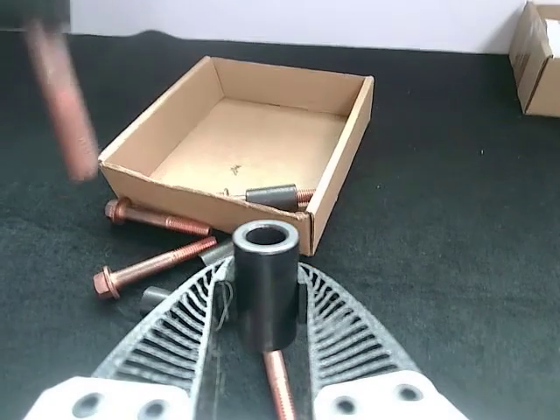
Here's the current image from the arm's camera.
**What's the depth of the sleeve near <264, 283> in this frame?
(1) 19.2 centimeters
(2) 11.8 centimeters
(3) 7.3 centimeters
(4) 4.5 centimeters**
(2)

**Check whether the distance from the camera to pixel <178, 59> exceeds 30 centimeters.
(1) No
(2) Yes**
(2)

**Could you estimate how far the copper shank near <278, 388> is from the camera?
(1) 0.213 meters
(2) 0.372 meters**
(1)

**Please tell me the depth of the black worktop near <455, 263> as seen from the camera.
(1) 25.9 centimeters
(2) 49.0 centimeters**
(1)

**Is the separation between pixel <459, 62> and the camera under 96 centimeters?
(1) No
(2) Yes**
(2)

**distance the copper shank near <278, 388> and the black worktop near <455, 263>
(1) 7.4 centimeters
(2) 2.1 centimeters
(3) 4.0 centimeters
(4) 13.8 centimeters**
(4)

